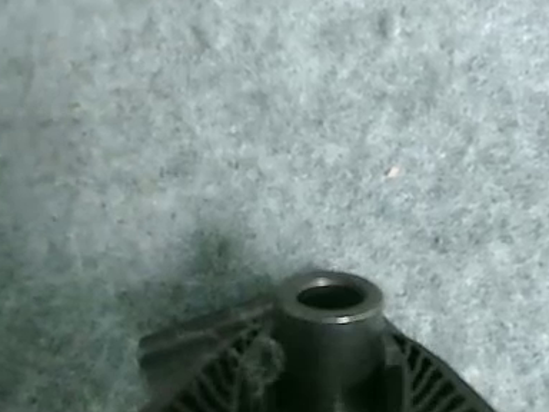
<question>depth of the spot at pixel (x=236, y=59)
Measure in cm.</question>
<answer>Roughly 17.5 centimetres.</answer>
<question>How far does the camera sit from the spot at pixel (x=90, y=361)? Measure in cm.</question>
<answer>The depth is 15.9 centimetres.</answer>
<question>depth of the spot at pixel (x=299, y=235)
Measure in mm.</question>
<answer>Roughly 162 millimetres from the viewpoint.</answer>
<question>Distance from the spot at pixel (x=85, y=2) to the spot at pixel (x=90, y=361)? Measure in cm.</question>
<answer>Looks like 9.4 centimetres.</answer>
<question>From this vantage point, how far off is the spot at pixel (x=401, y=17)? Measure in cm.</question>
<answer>Roughly 17.4 centimetres from the viewpoint.</answer>
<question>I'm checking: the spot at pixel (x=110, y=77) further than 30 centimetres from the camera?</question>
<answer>No</answer>
